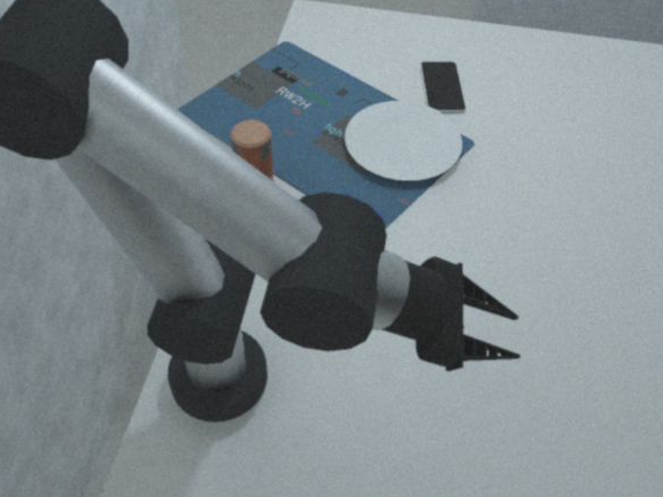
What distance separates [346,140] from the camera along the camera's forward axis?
1282 mm

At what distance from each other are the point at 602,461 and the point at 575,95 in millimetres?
780

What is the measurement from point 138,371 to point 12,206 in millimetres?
779

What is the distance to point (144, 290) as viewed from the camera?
1.783 meters

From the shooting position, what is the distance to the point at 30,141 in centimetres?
59.0

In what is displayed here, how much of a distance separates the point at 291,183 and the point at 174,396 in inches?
17.71

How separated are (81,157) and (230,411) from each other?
1.428 ft

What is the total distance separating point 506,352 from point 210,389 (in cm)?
39.8

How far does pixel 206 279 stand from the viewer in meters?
0.775

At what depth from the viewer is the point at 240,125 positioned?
1.146 m

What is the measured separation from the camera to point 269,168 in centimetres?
117.8

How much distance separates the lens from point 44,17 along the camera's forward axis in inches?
22.13

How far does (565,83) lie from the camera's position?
56.62 inches

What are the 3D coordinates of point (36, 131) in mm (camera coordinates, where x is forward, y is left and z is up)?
(579, 244, 97)

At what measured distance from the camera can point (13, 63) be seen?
52.6 cm

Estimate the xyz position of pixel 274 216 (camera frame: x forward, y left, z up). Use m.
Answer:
(0.613, 0.050, 0.028)

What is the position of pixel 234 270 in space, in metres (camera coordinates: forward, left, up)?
(0.825, 0.114, -0.026)
